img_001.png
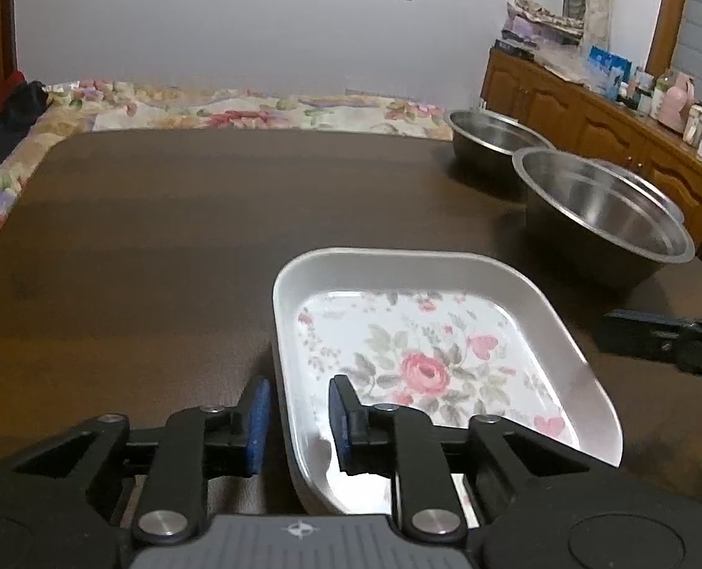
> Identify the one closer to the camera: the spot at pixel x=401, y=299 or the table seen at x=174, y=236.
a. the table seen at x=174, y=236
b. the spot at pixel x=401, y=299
b.
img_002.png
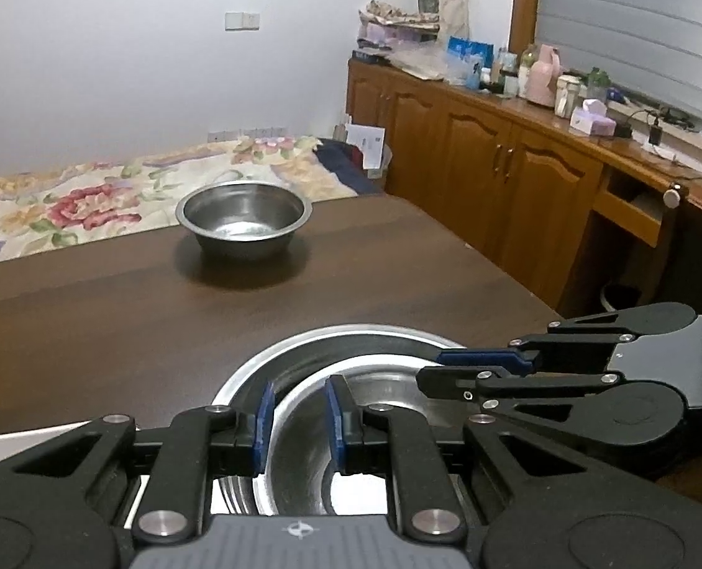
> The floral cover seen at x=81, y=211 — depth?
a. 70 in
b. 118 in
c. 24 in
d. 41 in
d.
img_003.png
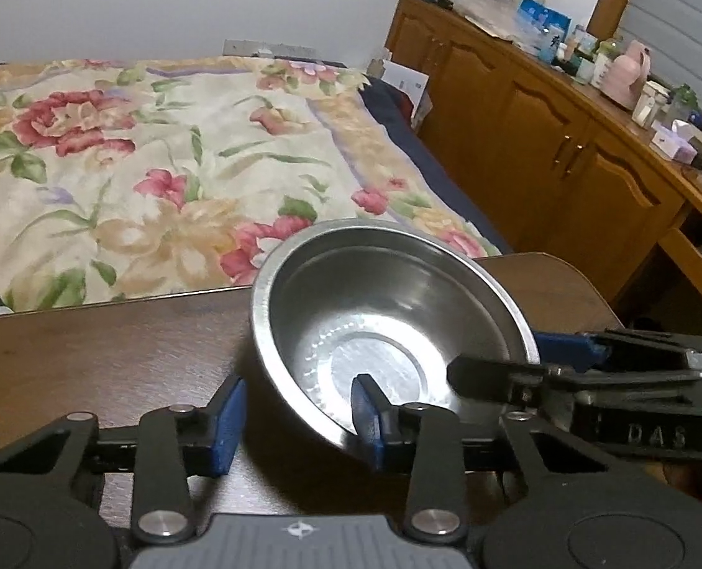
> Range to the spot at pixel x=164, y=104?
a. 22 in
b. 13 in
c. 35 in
c.
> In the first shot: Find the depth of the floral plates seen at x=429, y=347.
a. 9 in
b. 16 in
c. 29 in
a.
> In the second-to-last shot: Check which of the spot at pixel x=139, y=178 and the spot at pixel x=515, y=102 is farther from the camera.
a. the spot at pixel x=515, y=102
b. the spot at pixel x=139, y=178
a.
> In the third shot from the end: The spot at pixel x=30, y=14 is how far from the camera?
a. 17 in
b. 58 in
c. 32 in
b.
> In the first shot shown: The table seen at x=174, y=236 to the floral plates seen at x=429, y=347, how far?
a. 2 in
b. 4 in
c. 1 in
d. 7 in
d.
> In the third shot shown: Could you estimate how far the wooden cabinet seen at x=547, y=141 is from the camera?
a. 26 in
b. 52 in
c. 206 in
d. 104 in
b.
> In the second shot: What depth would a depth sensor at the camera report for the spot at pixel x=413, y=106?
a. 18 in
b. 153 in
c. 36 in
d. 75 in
d.
